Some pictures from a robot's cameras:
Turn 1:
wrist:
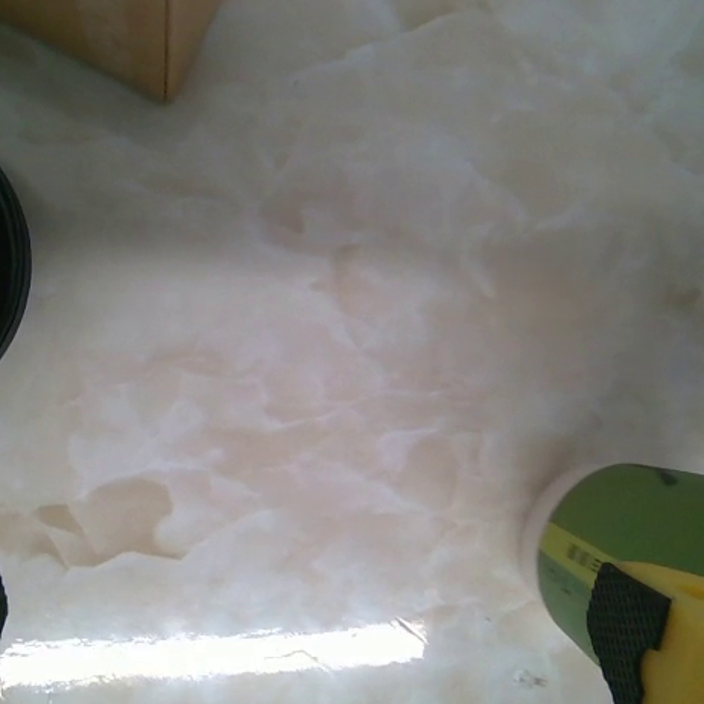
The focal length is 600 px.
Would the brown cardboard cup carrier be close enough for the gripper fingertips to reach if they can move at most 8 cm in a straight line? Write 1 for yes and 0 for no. 0
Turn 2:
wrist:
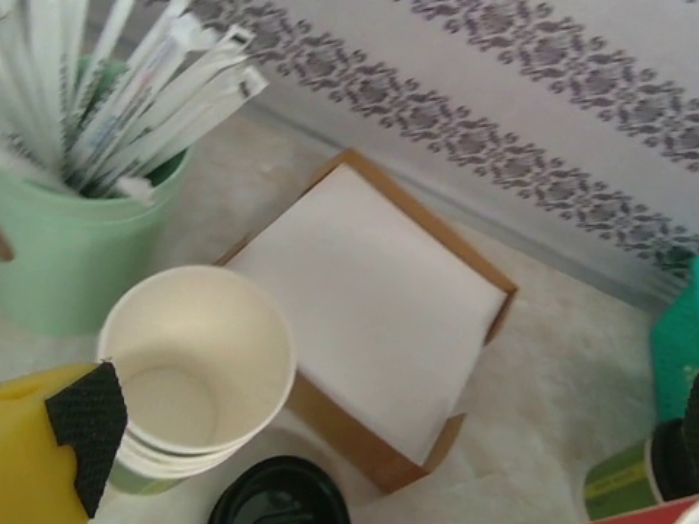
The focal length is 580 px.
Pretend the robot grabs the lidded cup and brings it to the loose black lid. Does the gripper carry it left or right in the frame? left
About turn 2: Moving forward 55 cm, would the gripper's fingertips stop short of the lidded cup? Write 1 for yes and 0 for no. 0
